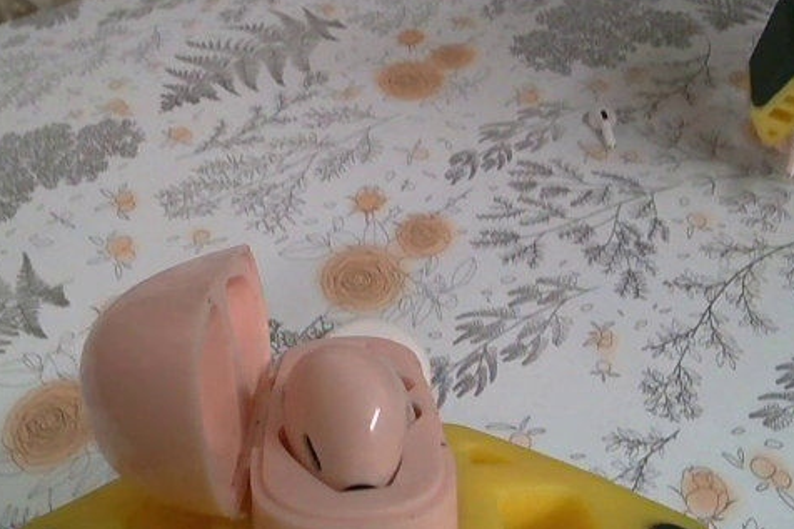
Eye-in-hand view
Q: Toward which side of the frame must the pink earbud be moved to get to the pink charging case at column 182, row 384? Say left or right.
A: left
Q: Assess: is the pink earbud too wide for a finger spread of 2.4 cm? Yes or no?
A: No.
